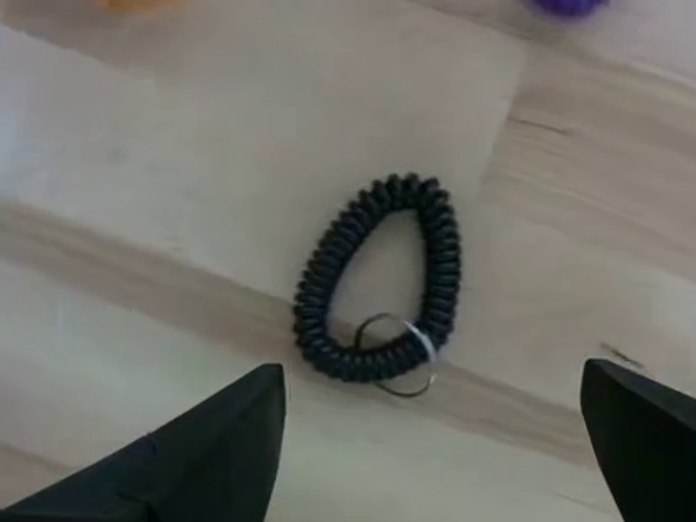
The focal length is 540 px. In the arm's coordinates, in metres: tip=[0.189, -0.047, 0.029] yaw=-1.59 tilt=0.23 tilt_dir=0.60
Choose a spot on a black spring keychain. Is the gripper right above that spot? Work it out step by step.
Black spring keychain: pixel (353, 365)
Going straight down, the gripper lands at: (451, 340)
Gap right in the picture ≈ -0.026 m
Gap up in the picture ≈ -0.006 m
Picture right, in the arm's axes = (cos(yaw), sin(yaw)) = (cos(-1.59), sin(-1.59)) = (-0.019, -1.000)
Picture up, in the arm's axes = (-sin(yaw), cos(yaw)) = (1.000, -0.019)
Move = gap right × picture right + gap up × picture up = -0.026 × (-0.019, -1.000) + (-0.006) × (1.000, -0.019) = (-0.006, 0.026) m
Target = tip + move = (0.189, -0.047) + (-0.006, 0.026) = (0.183, -0.021) m
Distance to move = √((-0.006)² + 0.026²) = 0.027 m
Lined up (within 0.02 m)? 0.027 ≥ 0.02, so no
